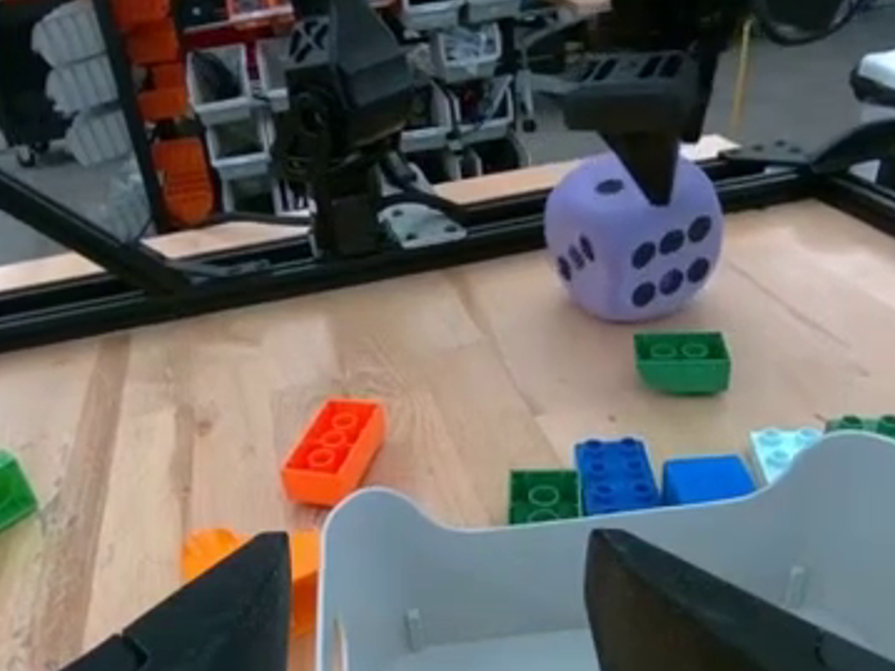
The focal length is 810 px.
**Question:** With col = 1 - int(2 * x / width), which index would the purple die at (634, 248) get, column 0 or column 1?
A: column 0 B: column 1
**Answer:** A

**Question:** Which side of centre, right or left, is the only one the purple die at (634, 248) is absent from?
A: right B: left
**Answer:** B

